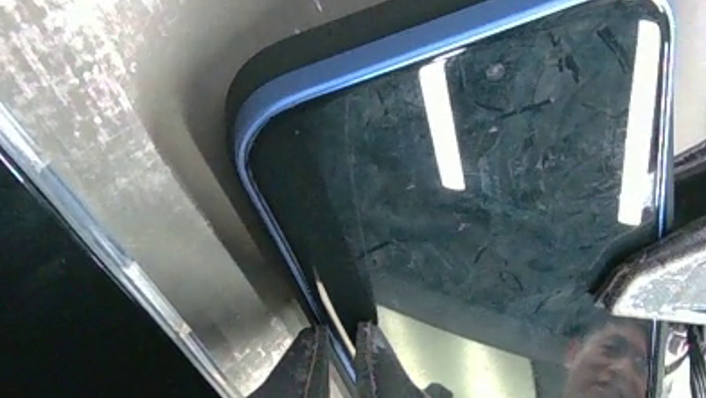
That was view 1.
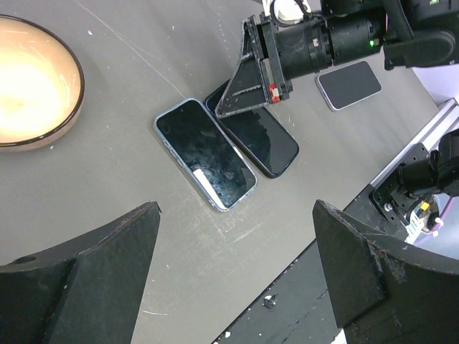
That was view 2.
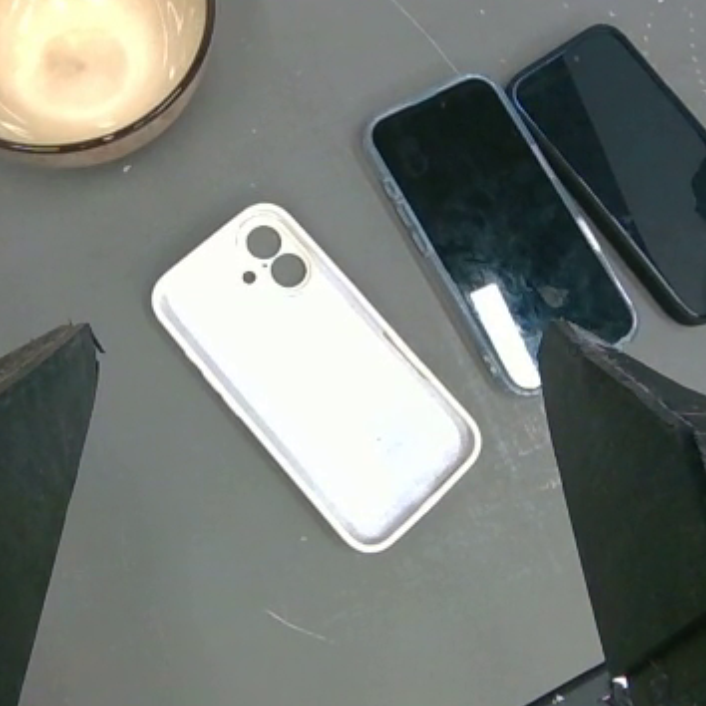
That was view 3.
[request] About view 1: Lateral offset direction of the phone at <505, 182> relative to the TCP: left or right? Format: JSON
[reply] {"answer": "right"}
